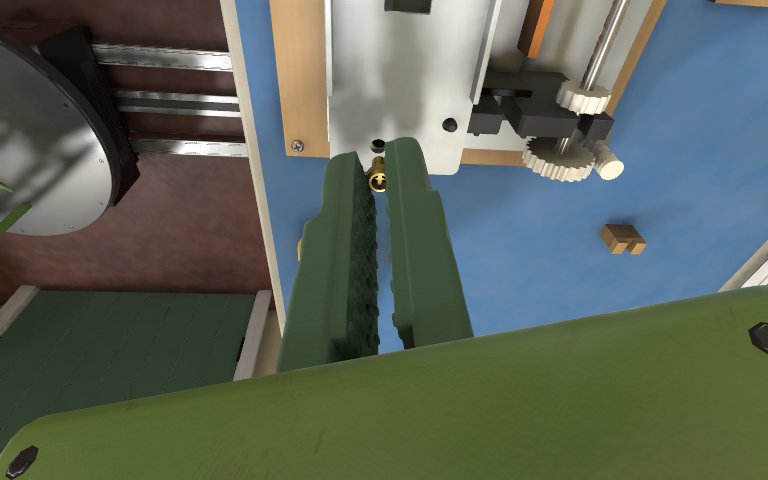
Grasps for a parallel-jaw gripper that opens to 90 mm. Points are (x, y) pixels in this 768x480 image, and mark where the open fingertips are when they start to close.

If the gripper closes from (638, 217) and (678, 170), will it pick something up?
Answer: No

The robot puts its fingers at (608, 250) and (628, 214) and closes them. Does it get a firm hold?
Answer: Yes

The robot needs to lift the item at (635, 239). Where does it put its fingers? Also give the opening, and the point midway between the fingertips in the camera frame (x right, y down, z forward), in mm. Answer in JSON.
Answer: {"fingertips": [[581, 220], [654, 244]], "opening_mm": 66, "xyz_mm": [165, -5, 270]}

